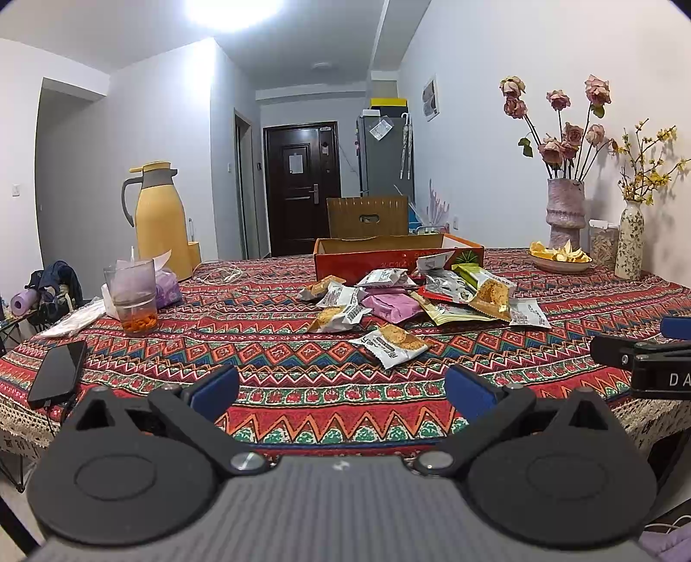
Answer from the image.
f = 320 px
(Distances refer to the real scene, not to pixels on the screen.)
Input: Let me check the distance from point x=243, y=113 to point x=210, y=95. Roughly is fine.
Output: About 1.2 m.
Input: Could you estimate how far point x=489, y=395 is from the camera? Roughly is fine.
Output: About 0.1 m.
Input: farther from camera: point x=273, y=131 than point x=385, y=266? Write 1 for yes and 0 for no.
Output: 1
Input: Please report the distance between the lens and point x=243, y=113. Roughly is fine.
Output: About 3.7 m.
